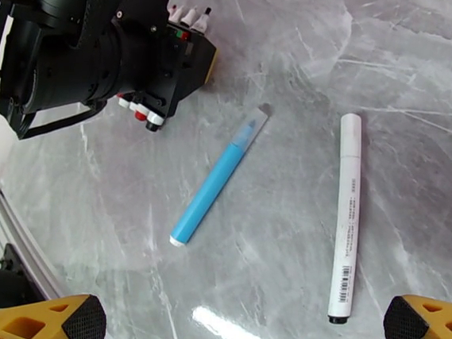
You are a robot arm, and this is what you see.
Were the white pen at (345,251) and the blue pen at (229,162) swapped, would the camera then see the white pen at (345,251) to the right or left of the blue pen at (229,162)?
Left

A scan reads the image's pixels row by row starting from the top. Which does it reach first, the white pen at (345,251) or the blue pen at (229,162)?
The blue pen

Starting above the white pen at (345,251), does the gripper need to move left in the image to reach the blue pen at (229,162)?
Yes

